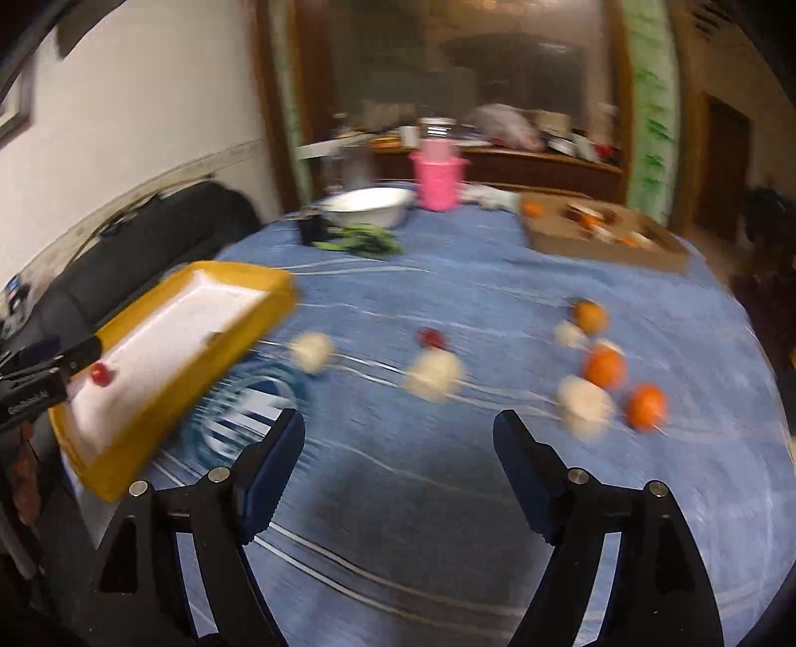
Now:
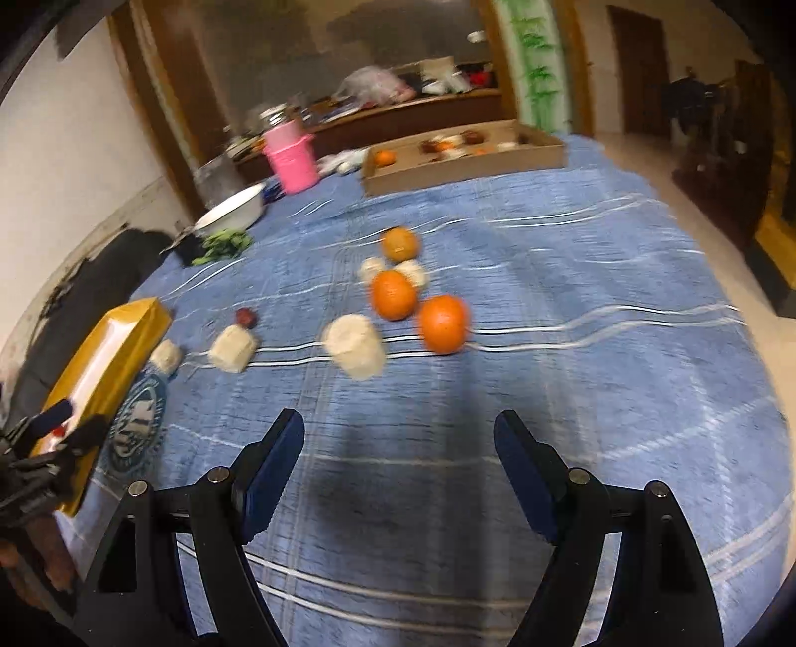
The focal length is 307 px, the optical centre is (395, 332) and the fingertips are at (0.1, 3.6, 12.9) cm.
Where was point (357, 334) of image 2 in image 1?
[603, 405]
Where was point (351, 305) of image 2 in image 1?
[557, 366]
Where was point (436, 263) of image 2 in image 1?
[622, 346]
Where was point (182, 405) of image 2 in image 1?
[347, 420]
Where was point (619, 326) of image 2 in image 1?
[733, 434]
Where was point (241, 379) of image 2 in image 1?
[437, 410]
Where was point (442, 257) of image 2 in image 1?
[625, 342]
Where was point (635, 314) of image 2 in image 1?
[741, 426]
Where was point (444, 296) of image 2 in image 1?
[649, 386]
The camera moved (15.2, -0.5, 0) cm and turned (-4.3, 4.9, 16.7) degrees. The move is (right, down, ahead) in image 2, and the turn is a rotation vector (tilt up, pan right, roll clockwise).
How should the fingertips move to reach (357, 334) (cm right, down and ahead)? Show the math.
In image 1: (603, 405)
Lens distortion: too large to triangulate
Depth: about 18.0 cm
Right of the camera = (x - centre x) * depth / focal length = (357 - 395) * 18.0 / 307 = -2.2 cm
Down from the camera = (y - centre y) * depth / focal length = (334 - 332) * 18.0 / 307 = 0.1 cm
From the fingertips = (right, down, depth) - fingertips = (-2.2, 0.1, 18.0) - (0.1, 3.6, 12.9) = (-2.3, -3.5, 5.1) cm
If I closed now, would that point be between the fingertips? no
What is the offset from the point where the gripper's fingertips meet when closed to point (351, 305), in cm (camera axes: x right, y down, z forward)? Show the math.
In image 1: (557, 366)
Lens distortion: too large to triangulate
Depth: about 24.6 cm
Right of the camera = (x - centre x) * depth / focal length = (351 - 395) * 24.6 / 307 = -3.5 cm
Down from the camera = (y - centre y) * depth / focal length = (305 - 332) * 24.6 / 307 = -2.2 cm
From the fingertips = (right, down, depth) - fingertips = (-3.5, -2.2, 24.6) - (0.1, 3.6, 12.9) = (-3.6, -5.8, 11.7) cm
If I closed now, would that point be between the fingertips? no
